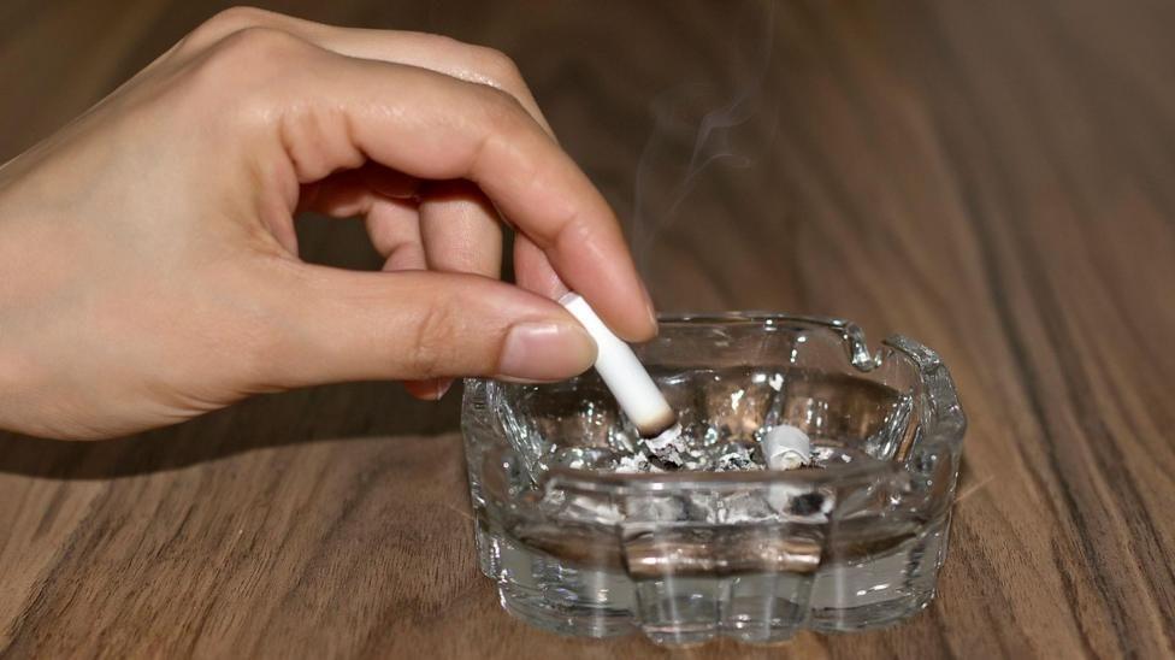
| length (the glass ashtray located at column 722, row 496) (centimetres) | 9.5 |
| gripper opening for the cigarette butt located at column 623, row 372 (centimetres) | 0.8 |
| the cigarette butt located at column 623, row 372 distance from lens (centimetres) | 48.8 |
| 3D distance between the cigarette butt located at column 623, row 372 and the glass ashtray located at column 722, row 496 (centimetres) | 4.7 |
